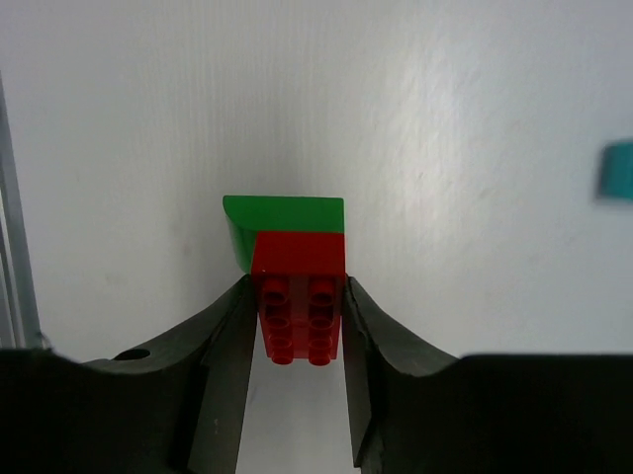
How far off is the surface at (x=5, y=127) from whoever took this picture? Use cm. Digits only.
23.8
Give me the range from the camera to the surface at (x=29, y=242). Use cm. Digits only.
24.9
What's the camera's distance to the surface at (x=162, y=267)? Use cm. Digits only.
24.4
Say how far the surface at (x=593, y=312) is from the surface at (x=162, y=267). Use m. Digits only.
0.262
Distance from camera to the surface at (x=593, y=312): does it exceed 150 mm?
yes
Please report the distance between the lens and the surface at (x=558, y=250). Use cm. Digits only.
22.1
